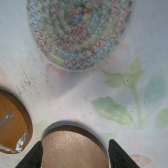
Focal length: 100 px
- What planar nudge makes the fingers point straight at the plain disc at column 73, row 153 in centimeters? Digits only. Positive means right and up.
= (-0.1, -5.3)
- Robot self-check: advance 4 centimeters in gripper direction; still short of the plain disc at column 73, row 153? (yes/no)
= No.
